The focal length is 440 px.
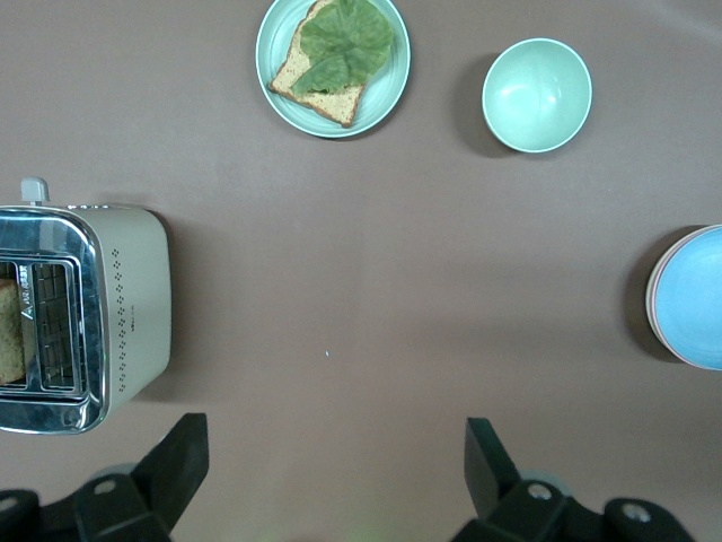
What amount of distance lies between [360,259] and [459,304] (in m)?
0.16

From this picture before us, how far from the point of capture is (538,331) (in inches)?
24.81

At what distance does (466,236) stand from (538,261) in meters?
0.11

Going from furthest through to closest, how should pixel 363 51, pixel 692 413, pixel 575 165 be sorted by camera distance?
pixel 692 413
pixel 575 165
pixel 363 51

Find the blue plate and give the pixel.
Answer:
(693,297)

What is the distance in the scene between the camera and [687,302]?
59.9cm

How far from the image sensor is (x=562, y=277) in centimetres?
61.8

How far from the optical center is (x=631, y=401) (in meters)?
0.64

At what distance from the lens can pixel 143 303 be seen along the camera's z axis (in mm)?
538

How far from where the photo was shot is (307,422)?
65.9 centimetres

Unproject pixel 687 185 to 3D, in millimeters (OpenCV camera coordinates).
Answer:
(444, -124, 595)

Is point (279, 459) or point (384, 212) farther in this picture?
point (279, 459)

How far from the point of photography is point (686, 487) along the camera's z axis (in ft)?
2.16

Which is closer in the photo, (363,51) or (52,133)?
(363,51)

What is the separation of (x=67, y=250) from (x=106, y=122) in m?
0.24

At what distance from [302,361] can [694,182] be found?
23.69 inches

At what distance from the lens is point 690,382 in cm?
63.7

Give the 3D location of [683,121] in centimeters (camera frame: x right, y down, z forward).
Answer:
(42.8, -20.8, 58.3)
